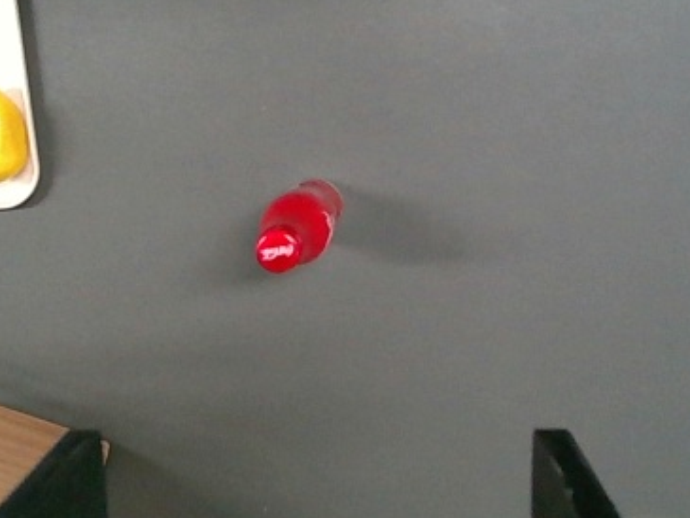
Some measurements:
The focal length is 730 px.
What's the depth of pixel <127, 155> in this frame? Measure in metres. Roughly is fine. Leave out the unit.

0.64

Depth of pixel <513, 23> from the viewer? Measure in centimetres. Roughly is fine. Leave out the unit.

59

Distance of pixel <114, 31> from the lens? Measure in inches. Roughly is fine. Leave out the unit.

24

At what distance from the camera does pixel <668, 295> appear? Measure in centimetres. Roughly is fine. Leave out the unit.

64

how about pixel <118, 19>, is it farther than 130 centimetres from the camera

no

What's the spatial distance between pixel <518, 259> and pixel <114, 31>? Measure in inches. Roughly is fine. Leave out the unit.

16

